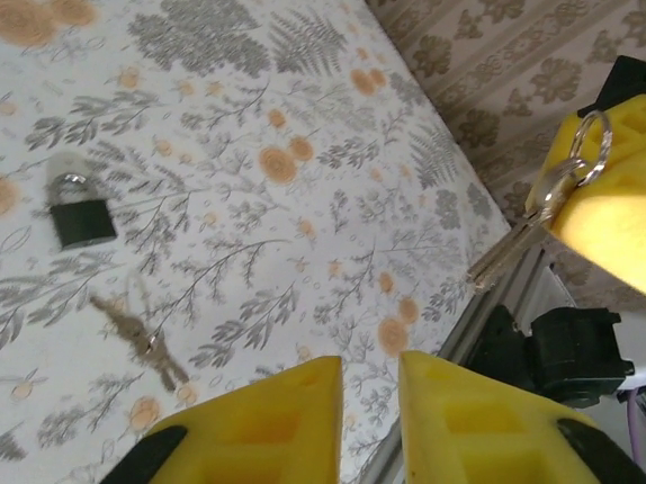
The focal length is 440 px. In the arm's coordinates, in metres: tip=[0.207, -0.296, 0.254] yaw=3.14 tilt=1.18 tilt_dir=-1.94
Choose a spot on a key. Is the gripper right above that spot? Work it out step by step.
Key: pixel (558, 182)
Spot straight below the gripper: (95, 459)
Error right in the image ≈ 0.028 m
Error up in the image ≈ 0.043 m
Image right, in the arm's axes = (cos(yaw), sin(yaw)) = (cos(3.14), sin(3.14)) = (-1.000, 0.002)
Image up, in the arm's axes = (-sin(yaw), cos(yaw)) = (-0.002, -1.000)
Move = error right × image right + error up × image up = 0.028 × (-1.000, 0.002) + 0.043 × (-0.002, -1.000) = (-0.028, -0.043) m
New position = tip + move = (0.207, -0.296) + (-0.028, -0.043) = (0.179, -0.339) m
Distance to move = √((-0.028)² + (-0.043)²) = 0.051 m
Lined up (within 0.02 m)? 0.051 ≥ 0.02, so no
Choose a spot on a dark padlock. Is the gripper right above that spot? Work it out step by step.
Dark padlock: pixel (83, 222)
Spot straight below the gripper: (95, 459)
Error right in the image ≈ -0.050 m
Error up in the image ≈ 0.130 m
Image right, in the arm's axes = (cos(yaw), sin(yaw)) = (cos(3.14), sin(3.14)) = (-1.000, 0.002)
Image up, in the arm's axes = (-sin(yaw), cos(yaw)) = (-0.002, -1.000)
Move = error right × image right + error up × image up = -0.050 × (-1.000, 0.002) + 0.130 × (-0.002, -1.000) = (0.050, -0.130) m
New position = tip + move = (0.207, -0.296) + (0.050, -0.130) = (0.257, -0.426) m
Distance to move = √(0.050² + (-0.130)²) = 0.139 m
Lined up (within 0.02 m)? 0.139 ≥ 0.02, so no
